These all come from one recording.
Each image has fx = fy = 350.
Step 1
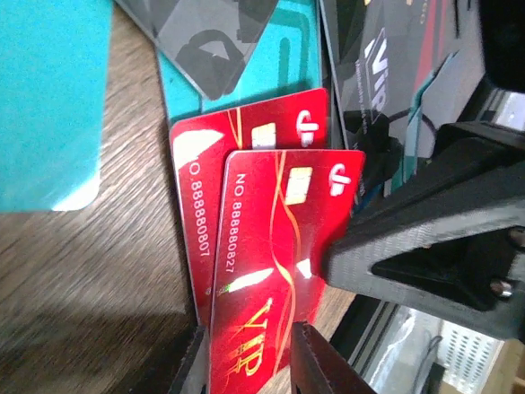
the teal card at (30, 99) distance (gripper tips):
3 inches.
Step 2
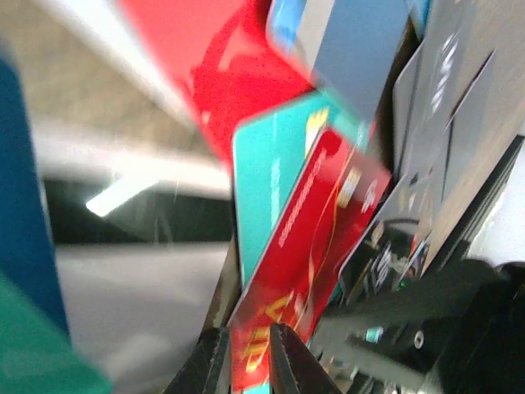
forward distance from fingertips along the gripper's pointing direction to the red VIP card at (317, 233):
1 inch.
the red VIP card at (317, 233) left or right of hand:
Right.
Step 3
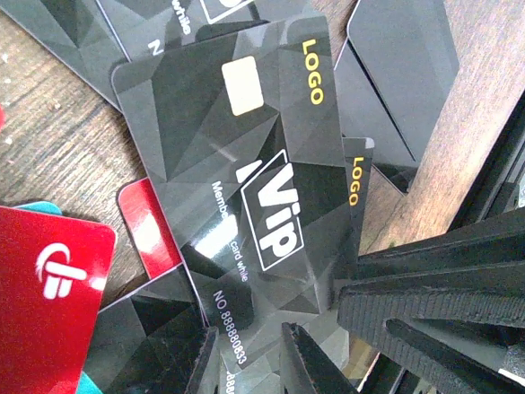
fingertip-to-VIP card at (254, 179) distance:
2 inches.
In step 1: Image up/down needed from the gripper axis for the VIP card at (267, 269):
Up.
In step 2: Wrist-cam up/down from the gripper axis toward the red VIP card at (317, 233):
Up.
